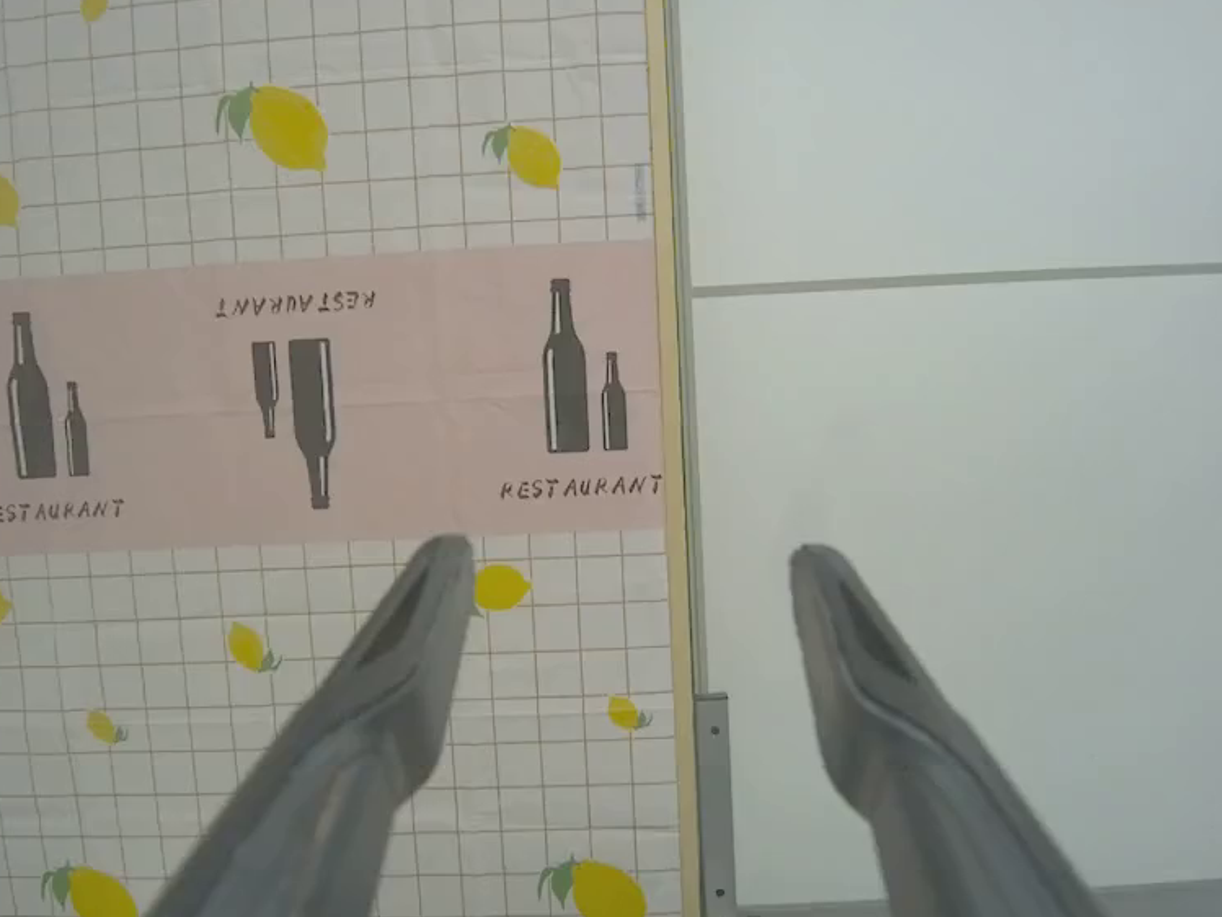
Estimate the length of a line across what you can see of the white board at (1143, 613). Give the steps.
Physical size ~ 77.6 cm
Edge pixels: (1128, 280), (1156, 880)
Size in pixels = sqrt((1156 - 1128)**2 + (880 - 280)**2) = 601 px
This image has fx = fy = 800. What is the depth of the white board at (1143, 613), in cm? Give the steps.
Depth = focal length * physical size / size in pixels = 800 * 77.6 / 601 = 103.3 cm
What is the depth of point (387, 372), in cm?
86.0
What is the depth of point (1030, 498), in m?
1.010
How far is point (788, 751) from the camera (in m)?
1.043
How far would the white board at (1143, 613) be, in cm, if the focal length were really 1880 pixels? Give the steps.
Depth = focal length * physical size / size in pixels = 1880 * 77.6 / 601 = 242.7 cm
